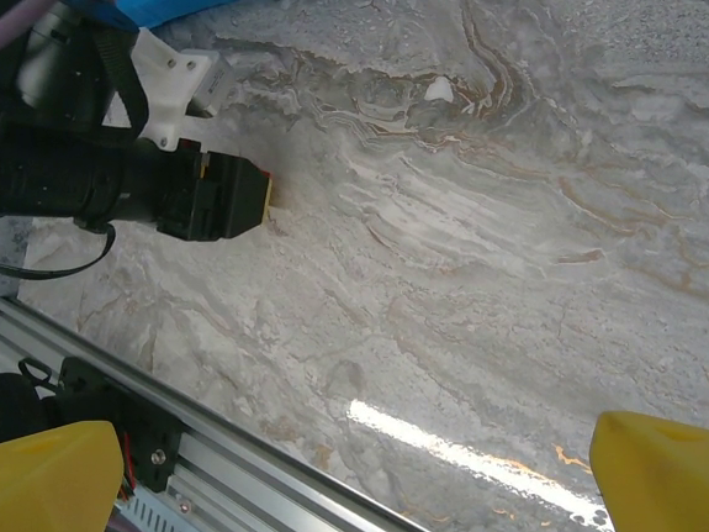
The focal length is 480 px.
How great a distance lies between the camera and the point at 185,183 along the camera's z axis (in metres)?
0.32

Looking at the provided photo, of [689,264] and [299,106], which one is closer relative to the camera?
[689,264]

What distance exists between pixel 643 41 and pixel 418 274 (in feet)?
0.63

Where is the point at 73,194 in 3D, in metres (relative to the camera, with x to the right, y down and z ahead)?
(-0.156, -0.040, 0.263)

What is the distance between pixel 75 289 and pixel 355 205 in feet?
1.25

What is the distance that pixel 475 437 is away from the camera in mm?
308

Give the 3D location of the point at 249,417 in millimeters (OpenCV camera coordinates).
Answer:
(-88, 127, 405)

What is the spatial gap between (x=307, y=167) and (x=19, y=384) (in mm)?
306

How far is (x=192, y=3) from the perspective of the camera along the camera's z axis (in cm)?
43.0

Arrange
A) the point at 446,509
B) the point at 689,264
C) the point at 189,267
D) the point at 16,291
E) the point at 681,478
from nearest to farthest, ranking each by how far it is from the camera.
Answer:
1. the point at 681,478
2. the point at 689,264
3. the point at 446,509
4. the point at 189,267
5. the point at 16,291

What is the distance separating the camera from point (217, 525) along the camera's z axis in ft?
1.36

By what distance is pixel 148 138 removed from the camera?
0.30m

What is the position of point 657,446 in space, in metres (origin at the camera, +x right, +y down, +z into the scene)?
(0.048, 0.028, 0.076)

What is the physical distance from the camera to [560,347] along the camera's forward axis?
285mm

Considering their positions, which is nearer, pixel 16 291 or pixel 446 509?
pixel 446 509

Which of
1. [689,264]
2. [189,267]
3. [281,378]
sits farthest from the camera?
[189,267]

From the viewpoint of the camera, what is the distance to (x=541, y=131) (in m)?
0.30

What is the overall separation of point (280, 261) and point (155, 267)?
6.33 inches

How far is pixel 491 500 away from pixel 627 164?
0.22 meters

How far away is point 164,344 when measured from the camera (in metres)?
0.47

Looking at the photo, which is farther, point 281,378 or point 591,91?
point 281,378

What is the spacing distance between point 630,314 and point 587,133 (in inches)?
4.25

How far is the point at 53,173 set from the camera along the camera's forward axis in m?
0.25
